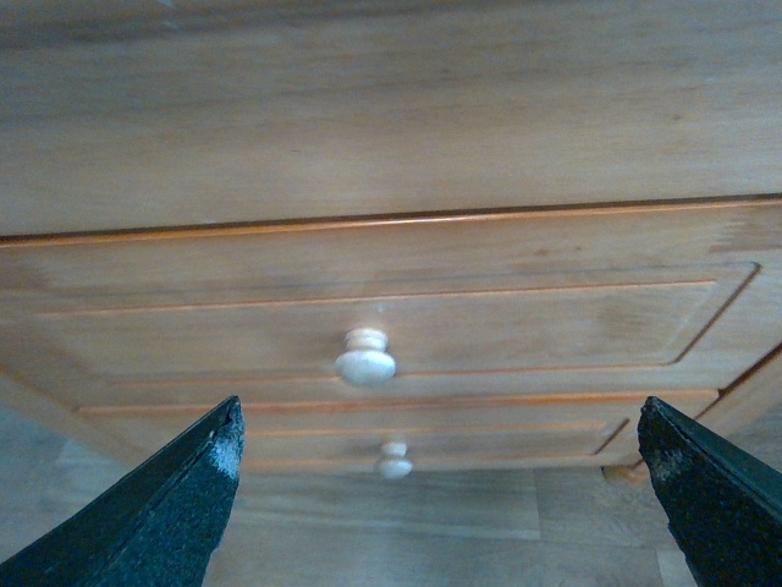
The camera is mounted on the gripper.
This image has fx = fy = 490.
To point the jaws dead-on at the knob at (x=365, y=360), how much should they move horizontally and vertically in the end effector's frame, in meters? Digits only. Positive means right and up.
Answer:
[-0.018, -0.047]
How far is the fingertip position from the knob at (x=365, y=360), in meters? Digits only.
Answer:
0.094
